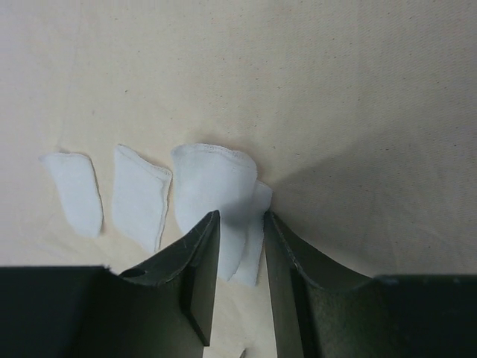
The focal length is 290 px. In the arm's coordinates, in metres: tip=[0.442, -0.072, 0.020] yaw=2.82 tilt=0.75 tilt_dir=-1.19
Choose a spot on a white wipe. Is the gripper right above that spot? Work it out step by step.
White wipe: at (141, 183)
Going straight down, the gripper lands at: (245, 216)
Gap right in the image ≈ -0.078 m
Gap up in the image ≈ 0.004 m
Image right, in the arm's axes = (cos(yaw), sin(yaw)) = (cos(2.82), sin(2.82)) = (-0.949, 0.316)
Image up, in the arm's axes = (-sin(yaw), cos(yaw)) = (-0.316, -0.949)
Move = gap right · image right + gap up · image up = -0.078 · (-0.949, 0.316) + 0.004 · (-0.316, -0.949) = (0.073, -0.028) m
Target = tip + move = (0.442, -0.072) + (0.073, -0.028) = (0.515, -0.100) m
Distance to move = √(0.073² + (-0.028)²) = 0.078 m
Lined up (within 0.02 m)? 0.078 ≥ 0.02, so no
